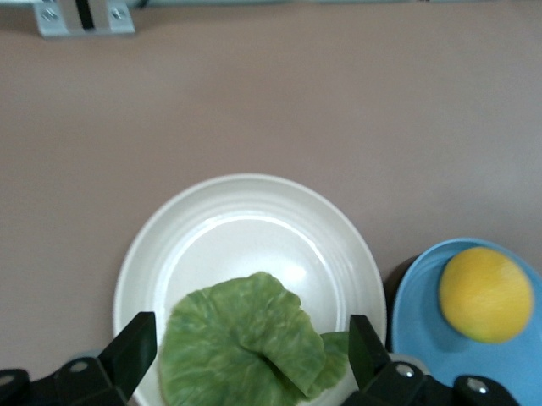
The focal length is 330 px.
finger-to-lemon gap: 0.21 m.
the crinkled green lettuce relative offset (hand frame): Left 0.01 m, then down 0.04 m, then forward 0.06 m.
